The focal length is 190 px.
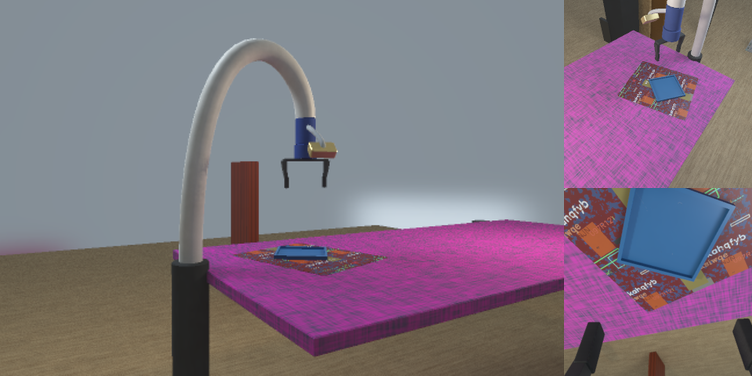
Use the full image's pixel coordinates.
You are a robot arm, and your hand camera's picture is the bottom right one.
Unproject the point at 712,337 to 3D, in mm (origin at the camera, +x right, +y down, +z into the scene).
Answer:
(503, 515, 1703)

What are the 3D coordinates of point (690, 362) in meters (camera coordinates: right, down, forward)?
(0.352, 0.881, 2.019)

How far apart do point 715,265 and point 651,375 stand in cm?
162.8

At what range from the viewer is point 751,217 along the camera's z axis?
0.925 feet

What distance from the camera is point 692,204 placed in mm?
270

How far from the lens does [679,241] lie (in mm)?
308

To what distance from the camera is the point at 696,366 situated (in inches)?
81.31

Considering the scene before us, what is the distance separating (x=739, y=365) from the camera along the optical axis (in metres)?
2.043

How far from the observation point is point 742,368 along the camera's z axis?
2.092 meters

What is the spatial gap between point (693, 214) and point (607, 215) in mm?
129

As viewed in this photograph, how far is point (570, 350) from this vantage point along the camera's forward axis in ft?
6.187

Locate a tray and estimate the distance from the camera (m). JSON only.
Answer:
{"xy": [670, 226], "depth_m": 0.292}

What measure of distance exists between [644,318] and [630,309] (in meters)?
0.044

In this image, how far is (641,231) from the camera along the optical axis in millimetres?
298
